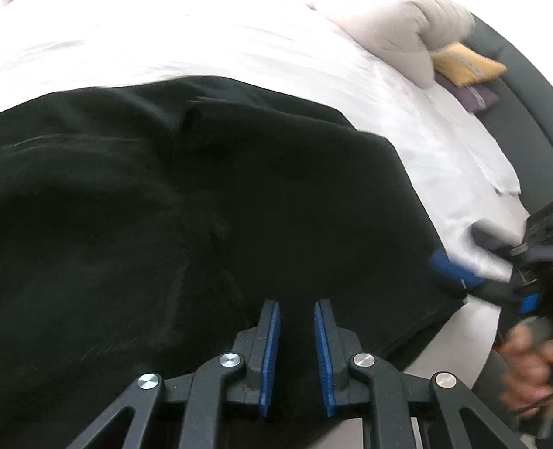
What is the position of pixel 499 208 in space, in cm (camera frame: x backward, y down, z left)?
(-63.8, -6.4, -69.7)

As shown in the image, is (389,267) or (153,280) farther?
(389,267)

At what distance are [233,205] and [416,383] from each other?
140 mm

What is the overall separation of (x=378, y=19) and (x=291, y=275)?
104.0 cm

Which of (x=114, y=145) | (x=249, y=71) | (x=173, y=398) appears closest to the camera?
(x=173, y=398)

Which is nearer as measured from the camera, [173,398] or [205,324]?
[173,398]

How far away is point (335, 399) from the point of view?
0.214 ft

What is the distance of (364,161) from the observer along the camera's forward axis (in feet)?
0.747

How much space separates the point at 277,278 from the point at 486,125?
63.98 inches

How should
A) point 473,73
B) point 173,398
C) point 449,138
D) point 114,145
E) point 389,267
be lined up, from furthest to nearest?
1. point 473,73
2. point 449,138
3. point 389,267
4. point 114,145
5. point 173,398

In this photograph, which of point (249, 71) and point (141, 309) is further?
point (249, 71)

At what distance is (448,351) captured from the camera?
193 mm

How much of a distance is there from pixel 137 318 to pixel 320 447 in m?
0.118

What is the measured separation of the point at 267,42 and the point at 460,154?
24.82 inches

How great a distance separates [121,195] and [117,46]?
0.202 m

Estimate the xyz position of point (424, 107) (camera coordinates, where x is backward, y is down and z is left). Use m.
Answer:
(-0.737, -0.399, -0.479)

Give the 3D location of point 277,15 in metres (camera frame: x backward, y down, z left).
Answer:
(-0.531, -0.527, 0.012)

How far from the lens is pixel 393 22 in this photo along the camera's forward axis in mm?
708

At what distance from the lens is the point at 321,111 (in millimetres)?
251

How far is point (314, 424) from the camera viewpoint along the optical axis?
0.387 ft

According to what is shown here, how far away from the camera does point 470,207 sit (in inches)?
16.97

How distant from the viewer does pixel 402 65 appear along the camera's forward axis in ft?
2.842

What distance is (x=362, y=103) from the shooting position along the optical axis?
1.313 feet
